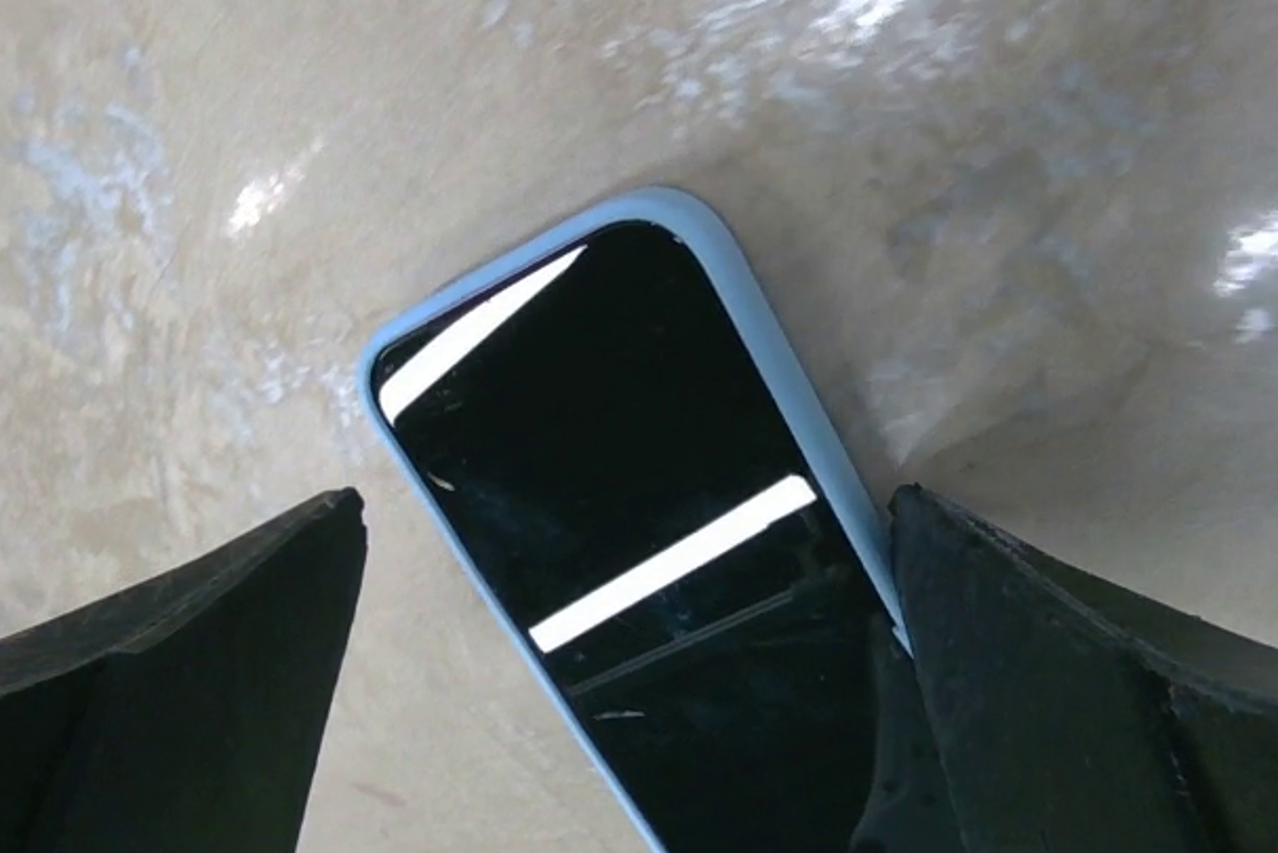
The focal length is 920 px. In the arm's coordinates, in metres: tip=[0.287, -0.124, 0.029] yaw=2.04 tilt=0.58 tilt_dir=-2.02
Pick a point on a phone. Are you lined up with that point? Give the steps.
Phone: at (590, 397)
Going straight down, the gripper lands at: (638, 529)
Error right in the picture: about -0.008 m
Error up in the picture: about 0.024 m
Picture right, in the arm's axes = (cos(yaw), sin(yaw)) = (cos(2.04), sin(2.04)) = (-0.452, 0.892)
Picture up, in the arm's axes = (-sin(yaw), cos(yaw)) = (-0.892, -0.452)
Move = error right * picture right + error up * picture up = -0.008 * (-0.452, 0.892) + 0.024 * (-0.892, -0.452) = (-0.018, -0.018) m
Target = tip + move = (0.287, -0.124) + (-0.018, -0.018) = (0.269, -0.142) m
Distance to move = sqrt((-0.018)^2 + (-0.018)^2) = 0.025 m
Lined up (within 0.02 m)? 0.025 >= 0.02, so no
